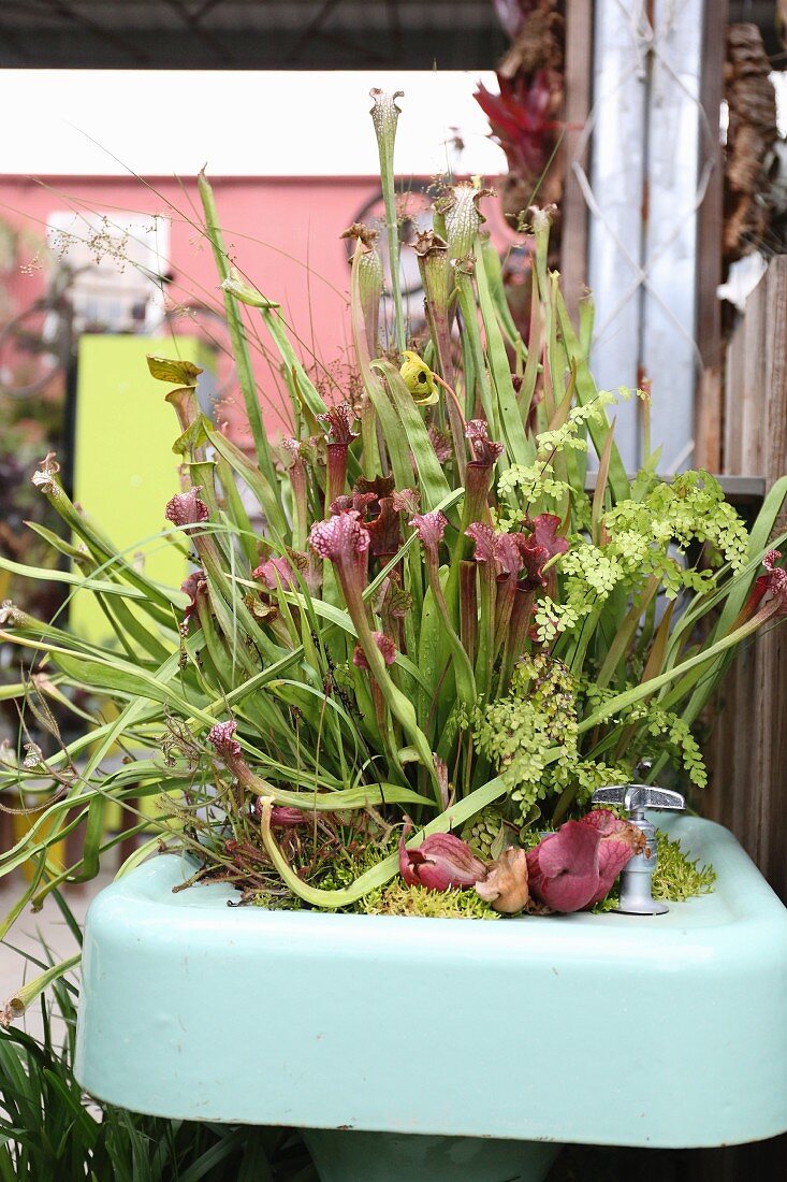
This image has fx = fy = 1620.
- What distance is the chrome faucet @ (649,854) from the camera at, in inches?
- About 44.0 inches
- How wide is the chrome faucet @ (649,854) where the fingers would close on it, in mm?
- About 52 millimetres
